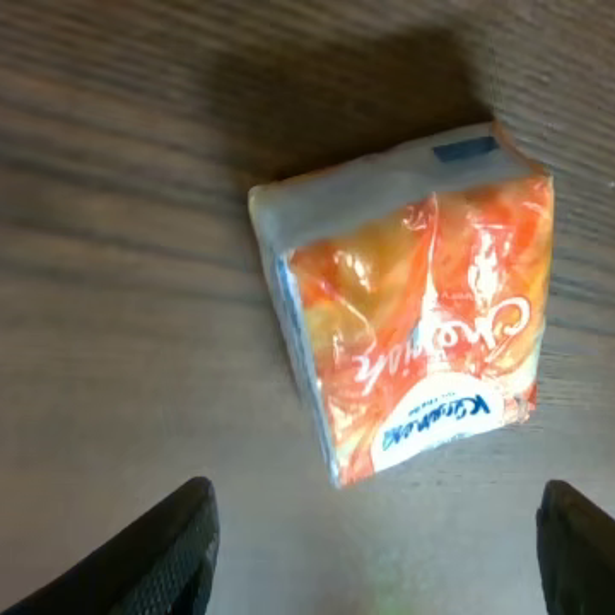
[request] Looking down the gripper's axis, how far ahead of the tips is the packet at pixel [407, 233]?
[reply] 0.017 m.
